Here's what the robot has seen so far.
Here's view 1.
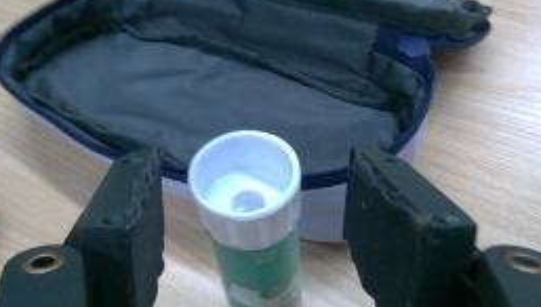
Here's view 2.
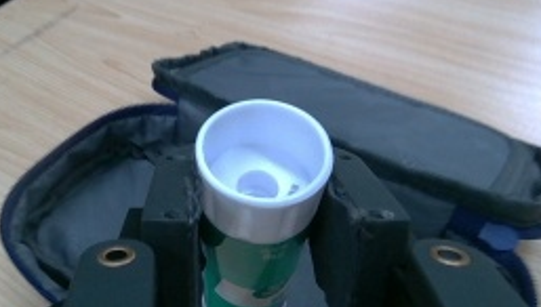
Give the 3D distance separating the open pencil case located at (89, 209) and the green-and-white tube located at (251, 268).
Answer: Somewhere around 0.160 metres.
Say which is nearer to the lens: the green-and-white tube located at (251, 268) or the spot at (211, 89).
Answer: The green-and-white tube located at (251, 268) is nearer.
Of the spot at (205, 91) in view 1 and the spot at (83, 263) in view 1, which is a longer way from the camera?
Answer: Farther: the spot at (205, 91) in view 1
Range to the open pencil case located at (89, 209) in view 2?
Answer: The depth is 0.231 metres.
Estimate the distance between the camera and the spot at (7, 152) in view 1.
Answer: Looks like 0.243 metres.
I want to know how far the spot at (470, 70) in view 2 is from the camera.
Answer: About 0.321 metres.
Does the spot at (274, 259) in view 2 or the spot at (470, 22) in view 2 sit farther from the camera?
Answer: The spot at (470, 22) in view 2 is the more distant one.
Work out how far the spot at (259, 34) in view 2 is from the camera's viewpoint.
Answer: It's about 0.361 metres away.
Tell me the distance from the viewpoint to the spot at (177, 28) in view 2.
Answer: About 0.373 metres from the camera.
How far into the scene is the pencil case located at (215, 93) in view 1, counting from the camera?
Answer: Estimated at 0.251 metres.
